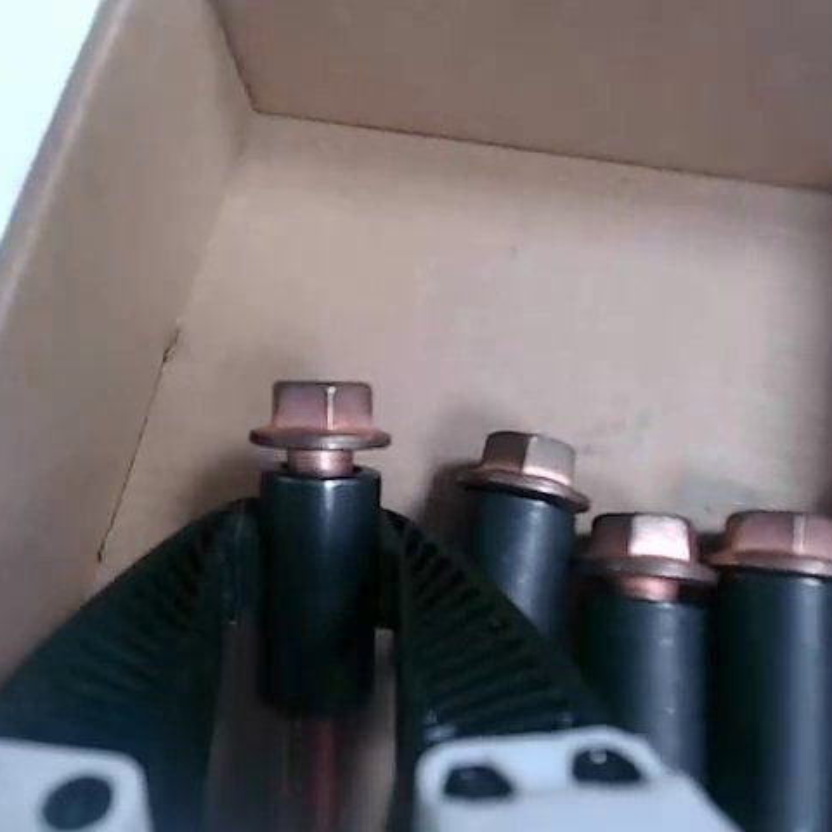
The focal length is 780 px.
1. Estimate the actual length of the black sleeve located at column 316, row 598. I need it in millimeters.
36
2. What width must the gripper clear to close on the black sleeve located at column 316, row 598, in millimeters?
19
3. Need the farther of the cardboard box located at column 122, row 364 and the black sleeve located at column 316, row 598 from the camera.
cardboard box
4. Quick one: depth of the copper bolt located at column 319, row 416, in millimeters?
124
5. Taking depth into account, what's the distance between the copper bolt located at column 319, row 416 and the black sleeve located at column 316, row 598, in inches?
1.1
